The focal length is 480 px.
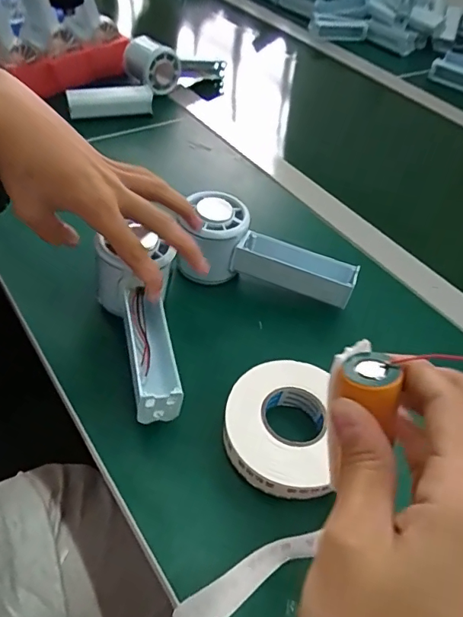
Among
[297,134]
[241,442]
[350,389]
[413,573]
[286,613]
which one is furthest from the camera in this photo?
[297,134]

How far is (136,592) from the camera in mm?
423

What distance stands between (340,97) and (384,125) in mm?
101

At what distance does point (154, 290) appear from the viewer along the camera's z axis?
0.330m

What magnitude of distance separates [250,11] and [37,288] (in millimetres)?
816

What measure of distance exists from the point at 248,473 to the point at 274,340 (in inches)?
4.97

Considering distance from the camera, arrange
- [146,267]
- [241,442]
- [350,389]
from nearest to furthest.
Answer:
[350,389] → [241,442] → [146,267]

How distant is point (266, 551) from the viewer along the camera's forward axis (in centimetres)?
25.5

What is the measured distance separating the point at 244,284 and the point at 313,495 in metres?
0.187

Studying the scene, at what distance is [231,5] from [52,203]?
2.859ft

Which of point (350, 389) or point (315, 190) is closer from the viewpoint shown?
point (350, 389)

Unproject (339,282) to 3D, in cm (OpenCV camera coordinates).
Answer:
(8.4, -2.1, 37.2)

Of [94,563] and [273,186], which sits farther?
[273,186]

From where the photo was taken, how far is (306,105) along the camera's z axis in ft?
3.347

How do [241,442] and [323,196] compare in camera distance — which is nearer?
[241,442]

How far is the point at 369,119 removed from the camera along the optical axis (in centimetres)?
91.6

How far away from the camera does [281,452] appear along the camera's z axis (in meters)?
0.288

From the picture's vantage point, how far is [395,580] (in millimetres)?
128

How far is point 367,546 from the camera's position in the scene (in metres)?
0.136

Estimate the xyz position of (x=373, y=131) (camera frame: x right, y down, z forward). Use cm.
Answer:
(27.9, -34.8, 93.6)

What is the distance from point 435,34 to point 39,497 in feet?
3.228

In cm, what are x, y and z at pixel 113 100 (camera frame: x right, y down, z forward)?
(-14.6, -25.8, 58.9)

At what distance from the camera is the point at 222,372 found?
1.186 ft
